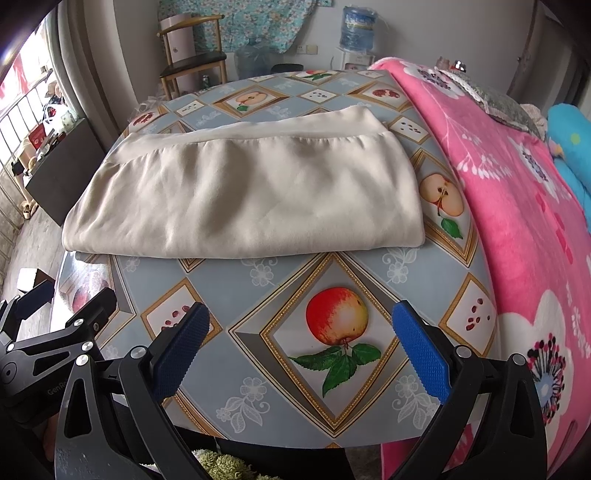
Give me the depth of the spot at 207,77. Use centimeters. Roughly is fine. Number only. 136
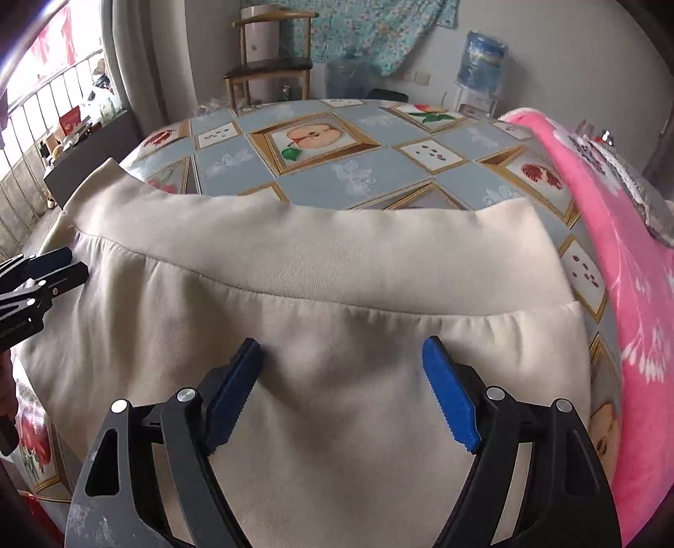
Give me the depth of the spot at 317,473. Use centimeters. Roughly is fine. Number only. 8
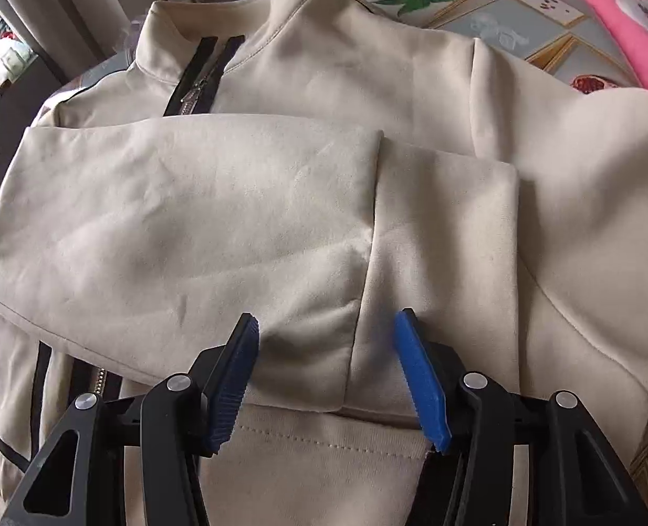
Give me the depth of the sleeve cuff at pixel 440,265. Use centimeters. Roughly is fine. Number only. 11
